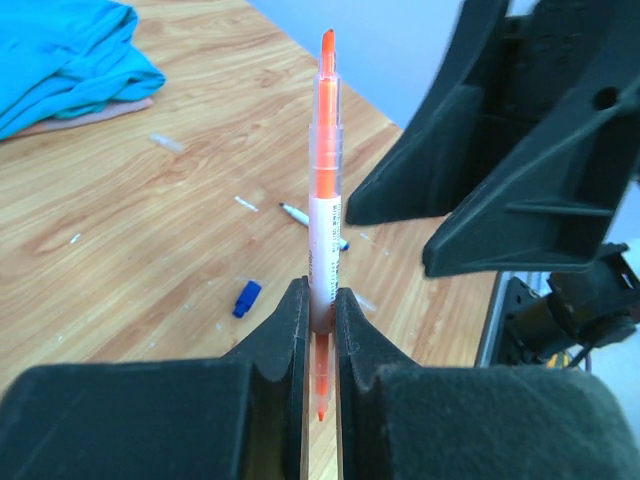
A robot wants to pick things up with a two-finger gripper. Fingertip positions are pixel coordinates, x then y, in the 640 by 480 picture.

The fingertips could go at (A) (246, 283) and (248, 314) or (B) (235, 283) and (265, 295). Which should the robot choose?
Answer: B

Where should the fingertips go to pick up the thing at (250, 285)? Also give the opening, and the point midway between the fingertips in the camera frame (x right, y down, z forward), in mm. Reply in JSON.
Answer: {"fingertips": [[226, 291], [262, 312]], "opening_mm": 35, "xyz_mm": [-69, 49, 329]}

